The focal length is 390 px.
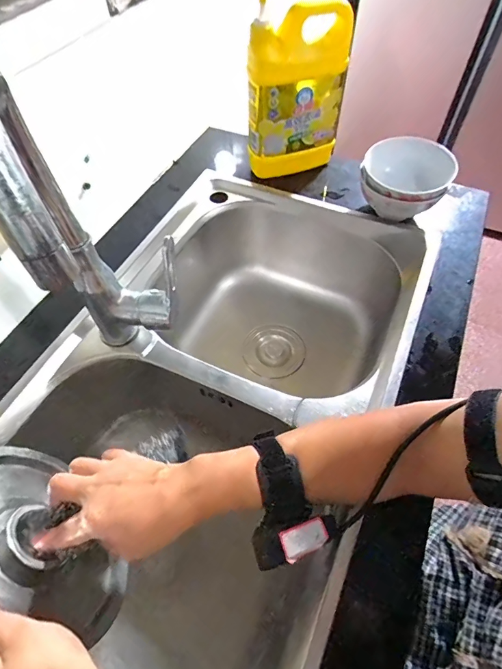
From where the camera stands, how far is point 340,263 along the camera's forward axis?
0.635 m

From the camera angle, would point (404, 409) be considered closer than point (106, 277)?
Yes

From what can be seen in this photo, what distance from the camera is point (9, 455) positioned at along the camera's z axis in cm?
38.0

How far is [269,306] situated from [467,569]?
487mm

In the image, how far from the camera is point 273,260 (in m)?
0.692

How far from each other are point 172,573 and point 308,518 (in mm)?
257

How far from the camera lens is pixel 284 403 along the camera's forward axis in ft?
1.444

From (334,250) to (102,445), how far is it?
468 mm

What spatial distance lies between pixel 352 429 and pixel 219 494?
0.131m

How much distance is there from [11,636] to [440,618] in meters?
0.437

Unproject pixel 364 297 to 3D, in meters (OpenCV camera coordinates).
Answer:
(0.188, -0.061, 0.642)

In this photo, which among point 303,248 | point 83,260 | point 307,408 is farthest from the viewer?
point 303,248

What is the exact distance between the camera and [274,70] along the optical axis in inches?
20.42

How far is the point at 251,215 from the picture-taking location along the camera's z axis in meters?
0.651

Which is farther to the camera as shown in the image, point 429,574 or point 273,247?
point 273,247

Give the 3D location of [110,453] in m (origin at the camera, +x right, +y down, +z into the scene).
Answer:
(-0.137, 0.116, 0.377)

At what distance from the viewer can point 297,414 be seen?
1.412ft

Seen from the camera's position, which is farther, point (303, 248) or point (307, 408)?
point (303, 248)

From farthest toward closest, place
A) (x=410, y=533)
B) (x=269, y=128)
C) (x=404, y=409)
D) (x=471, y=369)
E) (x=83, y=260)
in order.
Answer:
(x=471, y=369)
(x=269, y=128)
(x=410, y=533)
(x=83, y=260)
(x=404, y=409)

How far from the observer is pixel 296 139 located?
1.980 ft

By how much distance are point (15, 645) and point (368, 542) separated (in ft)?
1.261

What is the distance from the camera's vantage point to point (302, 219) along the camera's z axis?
2.037 feet

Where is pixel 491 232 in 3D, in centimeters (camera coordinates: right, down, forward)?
(88.9, -37.6, 143.2)
